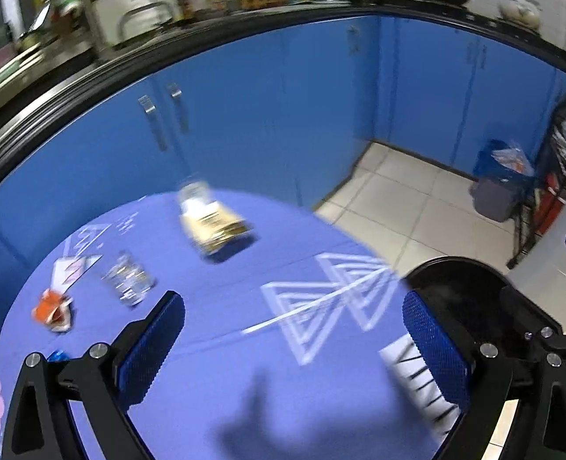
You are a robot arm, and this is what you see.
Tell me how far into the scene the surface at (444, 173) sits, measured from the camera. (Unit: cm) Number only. 123
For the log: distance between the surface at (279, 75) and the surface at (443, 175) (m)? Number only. 1.03
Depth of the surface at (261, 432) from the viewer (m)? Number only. 0.17
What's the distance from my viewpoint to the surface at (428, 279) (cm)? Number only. 34
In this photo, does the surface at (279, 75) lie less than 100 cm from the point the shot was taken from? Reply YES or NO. YES
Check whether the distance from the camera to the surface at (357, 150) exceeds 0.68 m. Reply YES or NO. YES
